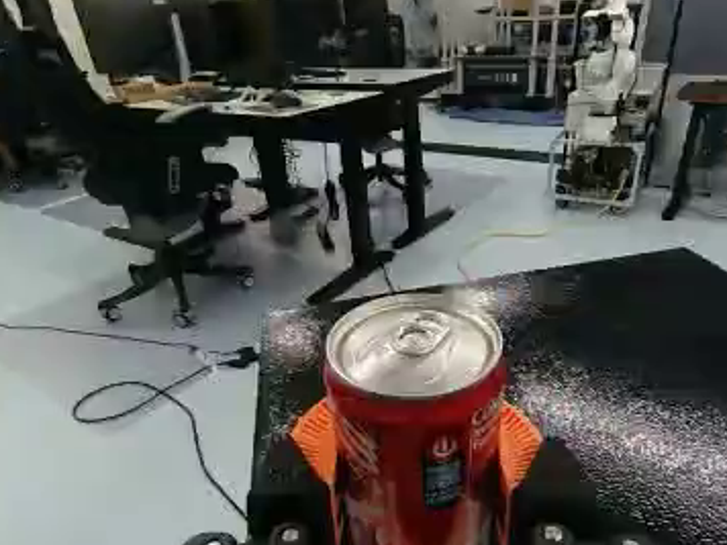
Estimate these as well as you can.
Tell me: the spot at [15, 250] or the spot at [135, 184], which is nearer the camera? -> The spot at [135, 184].
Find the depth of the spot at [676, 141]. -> Around 296 cm.
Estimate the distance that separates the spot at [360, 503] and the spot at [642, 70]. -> Around 332 cm.
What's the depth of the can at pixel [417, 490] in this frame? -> Around 14 cm.
